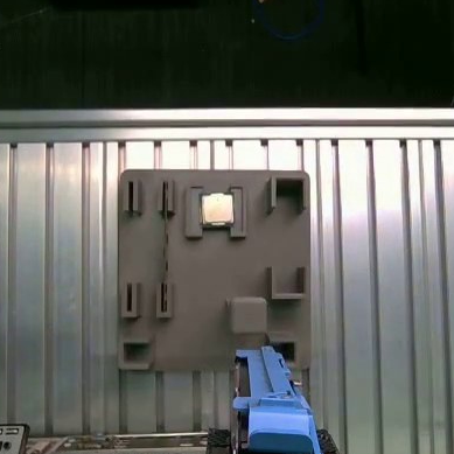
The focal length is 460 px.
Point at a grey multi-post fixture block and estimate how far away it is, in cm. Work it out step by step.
Location: (215, 242)
Opposite edges: (215, 170), (215, 369)
Apparent size = 369 - 170 = 199 px
True size ≈ 21.4 cm
Distance = focal length · true size / apparent size = 460 · 21.4 / 199 = 49.5 cm
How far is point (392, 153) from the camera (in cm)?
52.7
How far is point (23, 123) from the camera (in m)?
0.508
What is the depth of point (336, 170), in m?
0.524
